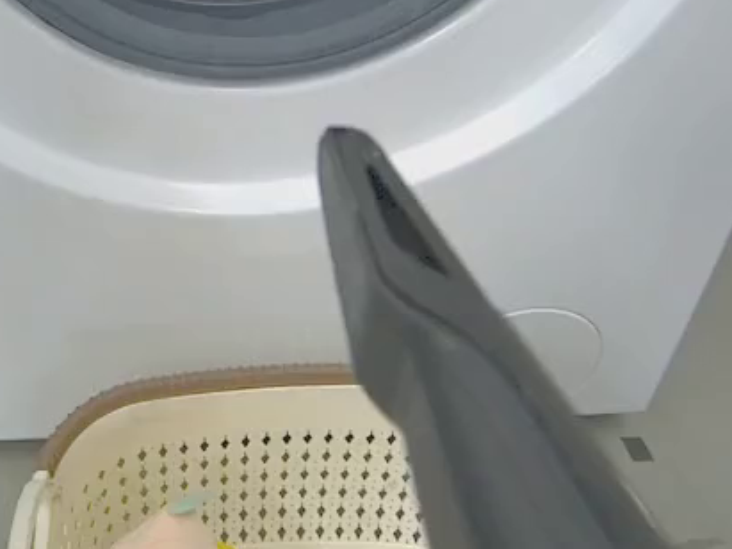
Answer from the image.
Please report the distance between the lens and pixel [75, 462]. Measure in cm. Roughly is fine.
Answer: 48 cm
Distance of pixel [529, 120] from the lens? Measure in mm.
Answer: 504 mm
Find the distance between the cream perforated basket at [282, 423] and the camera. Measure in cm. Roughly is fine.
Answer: 55 cm
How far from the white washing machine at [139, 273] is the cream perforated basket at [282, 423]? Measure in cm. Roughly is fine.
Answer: 12 cm
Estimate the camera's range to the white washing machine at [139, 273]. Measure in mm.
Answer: 517 mm
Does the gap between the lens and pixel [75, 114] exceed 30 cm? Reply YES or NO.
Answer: YES
